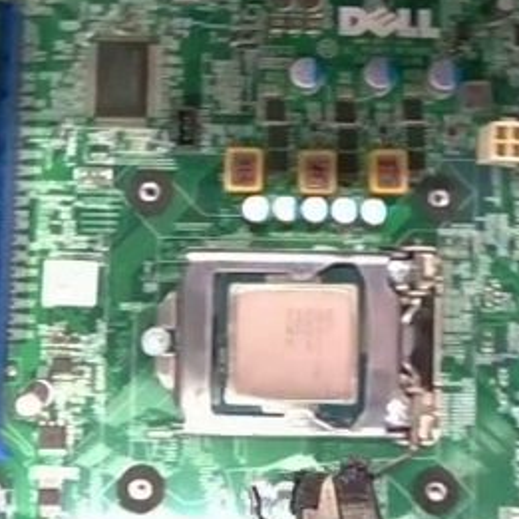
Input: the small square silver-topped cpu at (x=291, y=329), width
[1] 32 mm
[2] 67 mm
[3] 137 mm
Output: 1
